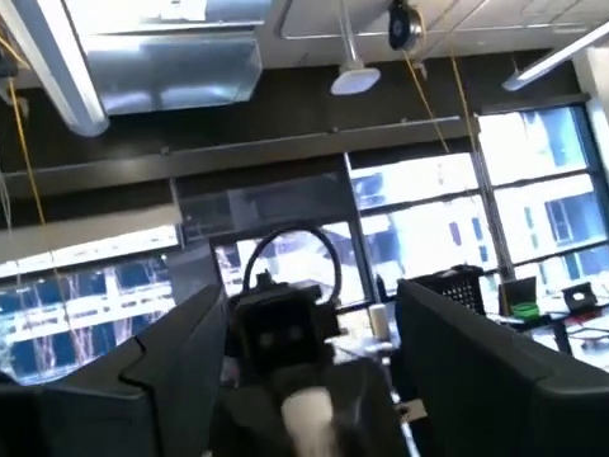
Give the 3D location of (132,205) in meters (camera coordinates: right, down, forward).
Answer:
(-1.446, -0.197, 3.351)

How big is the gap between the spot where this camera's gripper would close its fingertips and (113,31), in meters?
2.564

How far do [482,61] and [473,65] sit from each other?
0.130 metres

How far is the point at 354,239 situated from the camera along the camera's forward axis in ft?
12.720

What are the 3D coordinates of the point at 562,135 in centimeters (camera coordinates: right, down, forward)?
(290.3, -105.3, 479.1)

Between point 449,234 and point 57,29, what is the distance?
3704mm

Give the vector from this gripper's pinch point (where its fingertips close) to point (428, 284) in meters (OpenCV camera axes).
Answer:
(0.694, 0.303, 2.268)

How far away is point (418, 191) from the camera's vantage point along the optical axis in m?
4.139

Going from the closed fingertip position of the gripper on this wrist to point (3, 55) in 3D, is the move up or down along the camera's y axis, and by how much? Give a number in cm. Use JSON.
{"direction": "up", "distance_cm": 119.8}

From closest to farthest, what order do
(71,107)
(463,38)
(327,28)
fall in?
(71,107)
(327,28)
(463,38)

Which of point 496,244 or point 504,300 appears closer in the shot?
point 504,300

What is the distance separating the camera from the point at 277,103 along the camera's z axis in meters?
3.731

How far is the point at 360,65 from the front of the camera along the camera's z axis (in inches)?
89.21

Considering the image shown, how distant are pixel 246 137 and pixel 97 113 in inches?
64.11

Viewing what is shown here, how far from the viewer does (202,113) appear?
350.8 cm

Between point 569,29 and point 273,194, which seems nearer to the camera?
point 273,194

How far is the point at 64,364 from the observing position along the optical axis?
3.144 m

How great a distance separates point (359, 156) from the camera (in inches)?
157.47

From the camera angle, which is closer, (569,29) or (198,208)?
(198,208)

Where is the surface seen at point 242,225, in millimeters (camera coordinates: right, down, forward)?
(-547, -28, 3589)

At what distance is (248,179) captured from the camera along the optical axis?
11.944 feet

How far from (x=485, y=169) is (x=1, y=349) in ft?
15.489

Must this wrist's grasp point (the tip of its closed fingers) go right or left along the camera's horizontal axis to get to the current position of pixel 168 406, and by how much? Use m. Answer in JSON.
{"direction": "left", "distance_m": 0.025}

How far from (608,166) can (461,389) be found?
569.0cm

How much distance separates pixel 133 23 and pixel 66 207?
5.640 ft

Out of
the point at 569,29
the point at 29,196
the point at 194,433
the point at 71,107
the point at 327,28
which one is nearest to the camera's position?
the point at 194,433

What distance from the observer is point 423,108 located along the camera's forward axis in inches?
165.17
